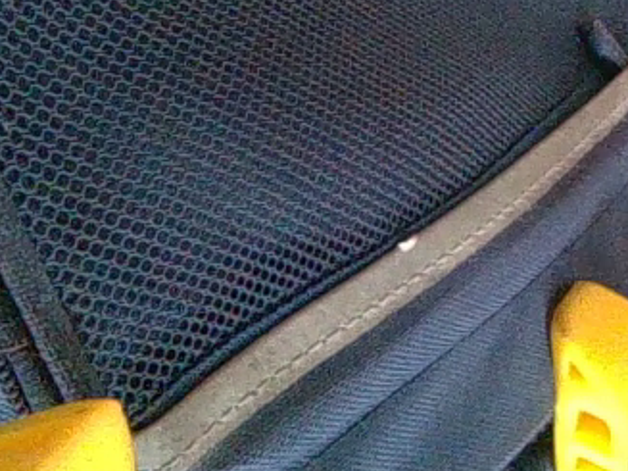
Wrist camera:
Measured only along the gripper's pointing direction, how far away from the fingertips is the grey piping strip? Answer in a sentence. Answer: That'd be 0.014 m.
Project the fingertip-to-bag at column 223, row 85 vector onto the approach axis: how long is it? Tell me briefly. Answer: 0.050 m in the pointing direction.
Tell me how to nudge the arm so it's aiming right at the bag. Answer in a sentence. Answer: The move is 0.028 m to the left and 0.027 m up.
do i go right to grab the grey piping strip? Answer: no
